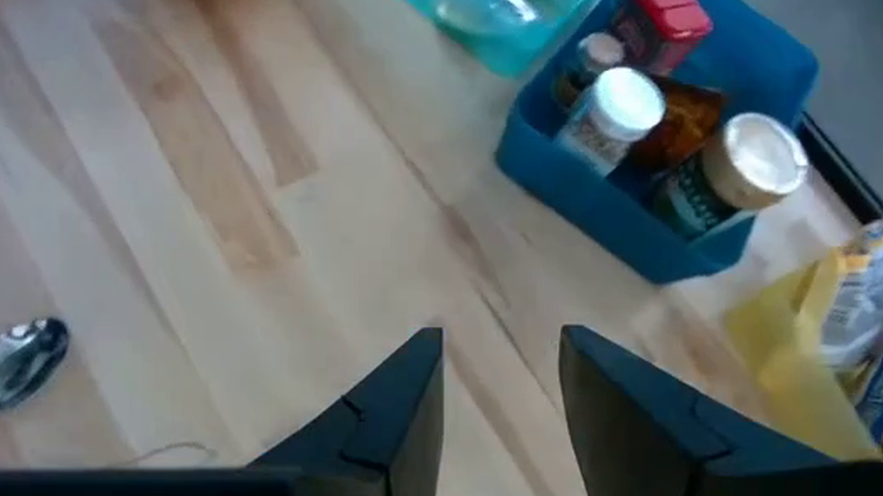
Work out how long the white-capped jar at pixel (618, 112) is. (in inches) Leave out the unit.
Answer:
2.4
Can I get the width of the white-capped jar at pixel (618, 112) in inches? Leave out the unit.
Answer:
1.6
Tell me which of the blue bin and the white-capped jar at pixel (618, 112) is more distant from the lens.
Answer:
blue bin
Compute the depth of the tan lid at pixel (753, 156) in camera coordinates. (in inches) Leave out the unit.
Answer:
13.3
